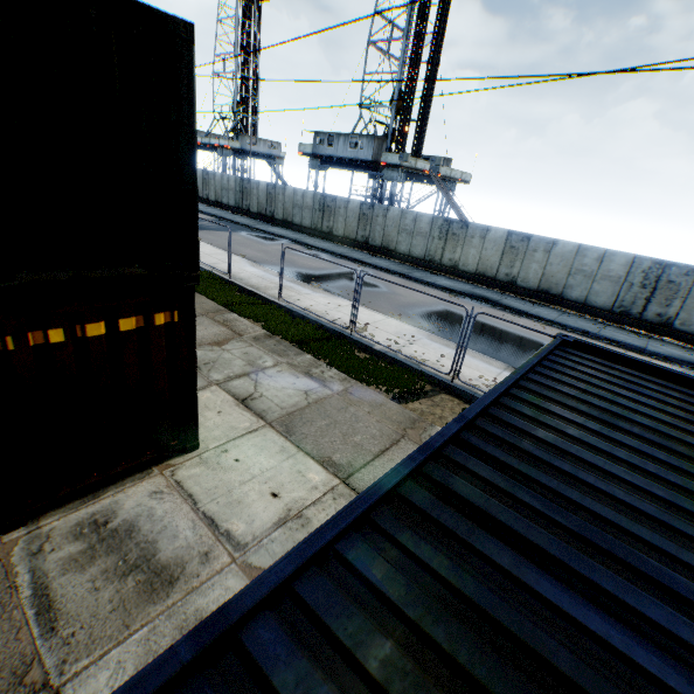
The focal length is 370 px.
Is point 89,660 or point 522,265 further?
point 522,265

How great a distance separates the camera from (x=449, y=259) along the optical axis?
933 inches

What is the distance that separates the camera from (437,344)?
12.8m

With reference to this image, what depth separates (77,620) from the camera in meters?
4.05

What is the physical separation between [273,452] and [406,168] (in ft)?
96.9

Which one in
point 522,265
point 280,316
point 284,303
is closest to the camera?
point 280,316

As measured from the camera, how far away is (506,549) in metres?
2.12

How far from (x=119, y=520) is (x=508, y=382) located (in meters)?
5.37

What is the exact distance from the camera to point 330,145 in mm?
32419

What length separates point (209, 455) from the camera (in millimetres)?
6547

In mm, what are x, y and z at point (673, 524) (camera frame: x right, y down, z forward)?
(2198, 1190, 2485)

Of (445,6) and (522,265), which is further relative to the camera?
(445,6)

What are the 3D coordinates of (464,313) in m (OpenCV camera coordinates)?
(5.47, -1.57, 17.35)

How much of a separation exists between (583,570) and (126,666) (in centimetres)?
434

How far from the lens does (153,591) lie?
441 centimetres

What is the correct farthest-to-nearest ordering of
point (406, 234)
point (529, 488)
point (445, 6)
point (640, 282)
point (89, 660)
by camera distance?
1. point (445, 6)
2. point (406, 234)
3. point (640, 282)
4. point (89, 660)
5. point (529, 488)

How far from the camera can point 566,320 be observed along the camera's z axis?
18.0 metres

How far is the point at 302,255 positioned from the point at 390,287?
24.5ft

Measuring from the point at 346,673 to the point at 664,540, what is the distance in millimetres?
2183

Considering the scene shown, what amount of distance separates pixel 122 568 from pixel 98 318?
121 inches

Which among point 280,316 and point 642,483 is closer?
point 642,483

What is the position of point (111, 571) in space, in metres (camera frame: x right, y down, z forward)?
(-2.84, 2.71, 4.55)

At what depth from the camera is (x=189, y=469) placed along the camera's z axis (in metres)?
6.19
